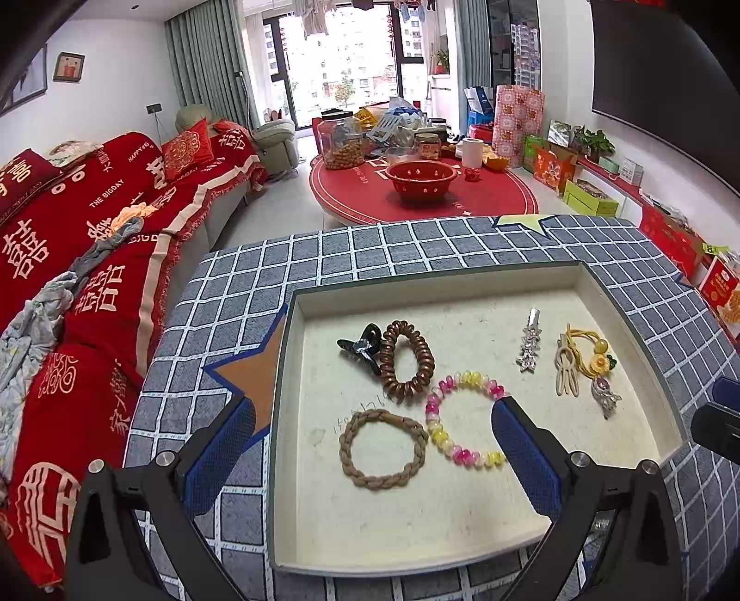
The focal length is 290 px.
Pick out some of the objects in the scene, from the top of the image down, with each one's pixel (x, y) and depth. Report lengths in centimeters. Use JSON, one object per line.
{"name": "red plastic basket", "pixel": [422, 181], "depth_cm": 58.7}
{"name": "white shallow box", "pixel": [505, 323], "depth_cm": 23.0}
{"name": "black hair clip", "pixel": [368, 345], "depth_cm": 20.9}
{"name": "silver star hair clip", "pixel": [527, 359], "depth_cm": 19.8}
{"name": "beige hair clip", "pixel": [566, 382], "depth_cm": 18.2}
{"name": "brown spiral hair tie", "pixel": [392, 387], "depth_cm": 19.2}
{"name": "colorful beaded bracelet", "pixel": [490, 388], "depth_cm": 18.4}

